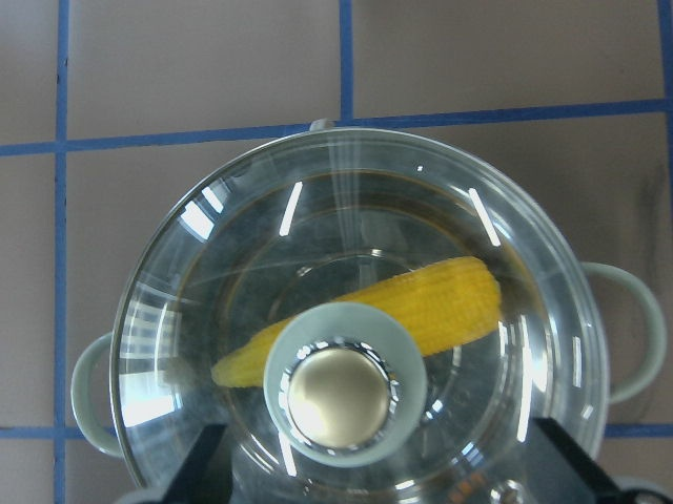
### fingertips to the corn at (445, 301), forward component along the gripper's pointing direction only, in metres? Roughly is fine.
about 0.12 m

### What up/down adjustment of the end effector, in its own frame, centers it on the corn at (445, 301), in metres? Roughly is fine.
up: 0.02 m

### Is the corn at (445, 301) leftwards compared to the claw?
no

